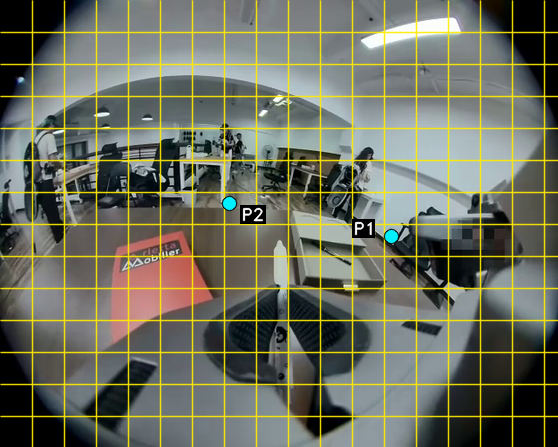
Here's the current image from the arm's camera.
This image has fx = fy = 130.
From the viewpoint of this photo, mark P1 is 2.04m away.
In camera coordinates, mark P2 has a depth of 2.26m.
